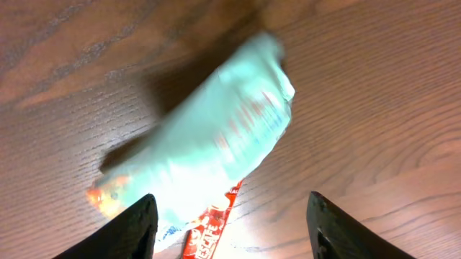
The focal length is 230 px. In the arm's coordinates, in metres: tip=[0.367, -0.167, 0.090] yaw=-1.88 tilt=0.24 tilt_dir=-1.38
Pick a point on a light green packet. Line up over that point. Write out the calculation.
Light green packet: at (215, 139)
Going straight down, the gripper lands at: (207, 148)
Offset right in the picture ~ 0.005 m
Offset up in the picture ~ 0.006 m
Picture right, in the arm's axes = (cos(yaw), sin(yaw)) = (cos(-1.88), sin(-1.88)) = (-0.304, -0.953)
Picture up, in the arm's axes = (-sin(yaw), cos(yaw)) = (0.953, -0.304)
Move = offset right * picture right + offset up * picture up = 0.005 * (-0.304, -0.953) + 0.006 * (0.953, -0.304) = (0.004, -0.007) m
New position = tip + move = (0.367, -0.167) + (0.004, -0.007) = (0.371, -0.174) m
Distance to move = sqrt(0.004**2 + (-0.007)**2) = 0.008 m
Lined up to begin with (within 0.02 m)? 0.008 < 0.02, so yes
